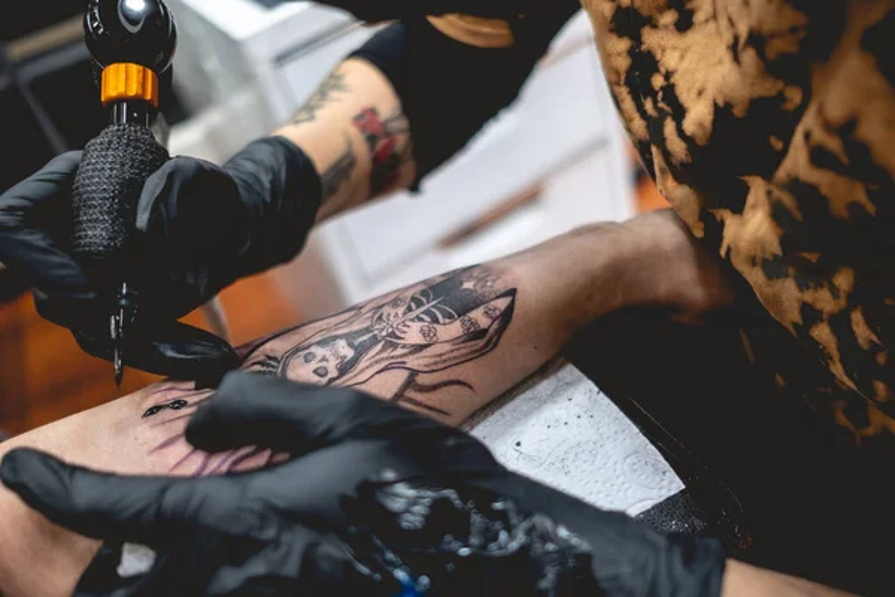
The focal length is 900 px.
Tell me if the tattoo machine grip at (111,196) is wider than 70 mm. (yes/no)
No

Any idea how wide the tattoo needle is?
7 mm

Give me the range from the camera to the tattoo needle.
451 mm

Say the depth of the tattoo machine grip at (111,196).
450 mm

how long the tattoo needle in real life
52 mm

